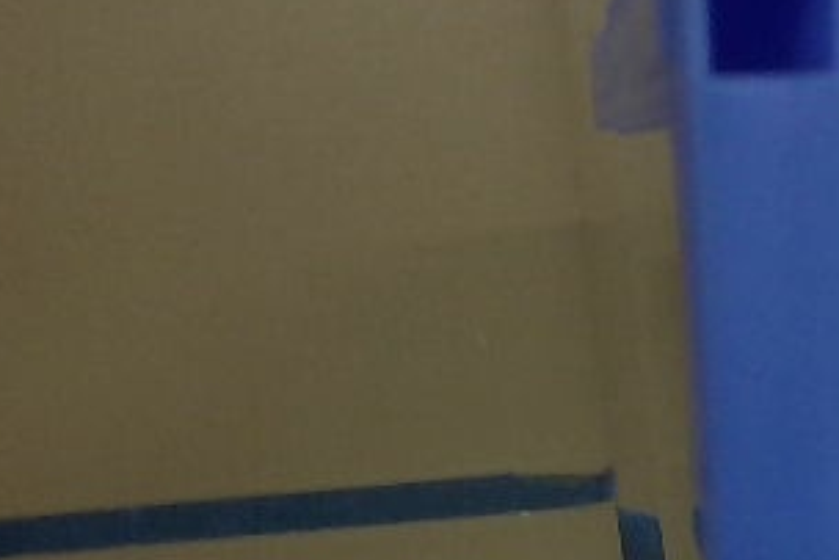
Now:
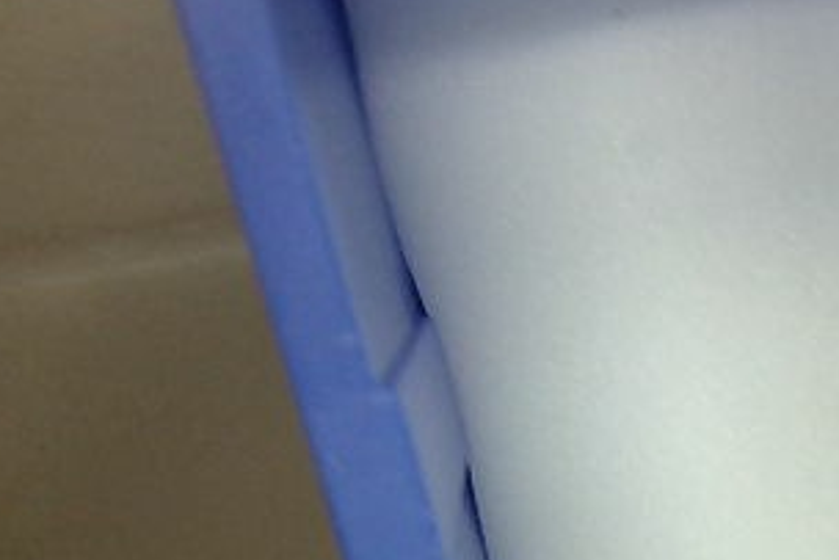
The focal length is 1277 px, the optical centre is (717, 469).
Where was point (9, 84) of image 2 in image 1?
out of view
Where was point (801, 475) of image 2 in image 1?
out of view
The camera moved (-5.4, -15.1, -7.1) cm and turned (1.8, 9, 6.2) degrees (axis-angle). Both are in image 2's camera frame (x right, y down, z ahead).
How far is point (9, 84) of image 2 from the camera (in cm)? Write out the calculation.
In image 1: out of view, so can't triangulate
Depth by eye ≈ 28.5 cm
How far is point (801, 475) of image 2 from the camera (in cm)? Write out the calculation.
In image 1: out of view, so can't triangulate
Depth by eye ≈ 31.3 cm
